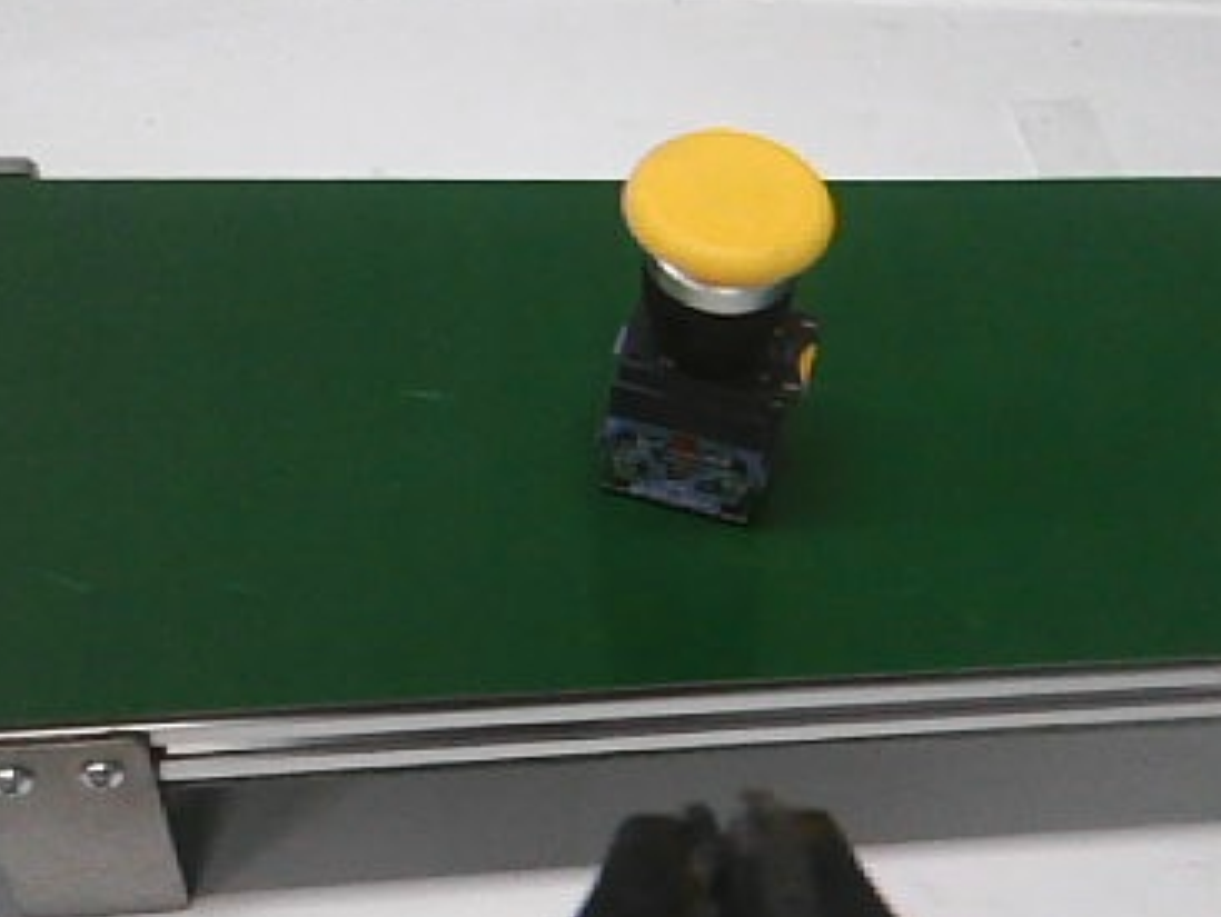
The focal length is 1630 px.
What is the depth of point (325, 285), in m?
0.373
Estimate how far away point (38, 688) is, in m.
0.299
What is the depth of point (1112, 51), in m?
0.584
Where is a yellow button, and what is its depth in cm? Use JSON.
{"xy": [725, 205], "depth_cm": 28.4}
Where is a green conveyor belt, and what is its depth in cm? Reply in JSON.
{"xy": [21, 451], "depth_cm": 33.2}
